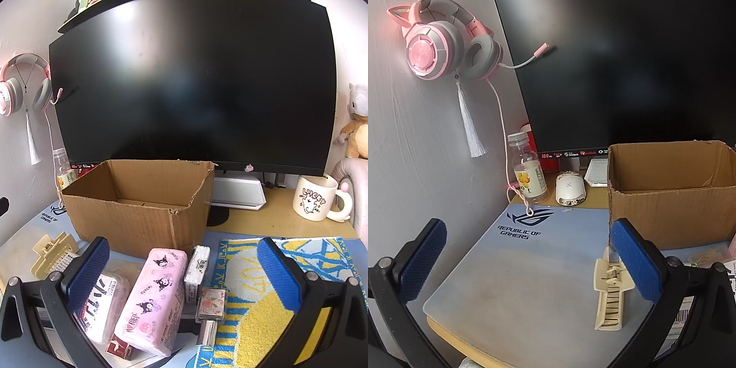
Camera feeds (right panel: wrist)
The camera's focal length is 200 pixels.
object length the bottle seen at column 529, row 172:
14.0 cm.
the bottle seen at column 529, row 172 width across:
5.5 cm.
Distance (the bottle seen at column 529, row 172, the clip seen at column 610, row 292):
27.2 cm.
